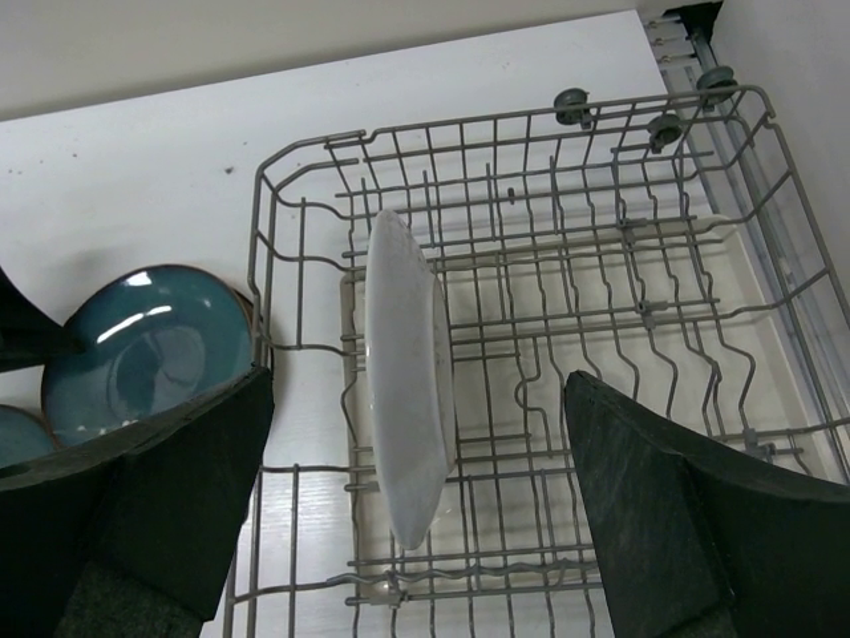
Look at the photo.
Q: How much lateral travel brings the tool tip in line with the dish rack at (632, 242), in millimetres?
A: right: 185 millimetres
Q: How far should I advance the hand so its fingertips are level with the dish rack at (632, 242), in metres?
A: 0.280 metres
